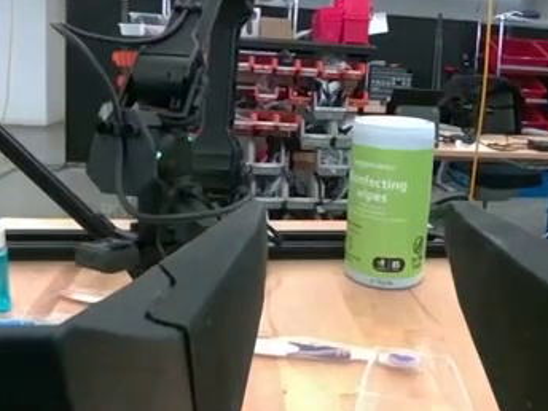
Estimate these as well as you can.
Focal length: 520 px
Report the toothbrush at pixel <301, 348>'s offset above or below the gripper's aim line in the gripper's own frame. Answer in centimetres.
31.7 centimetres down
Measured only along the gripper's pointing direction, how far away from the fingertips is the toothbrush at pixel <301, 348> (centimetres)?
30.0 centimetres
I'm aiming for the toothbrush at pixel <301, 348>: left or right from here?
left
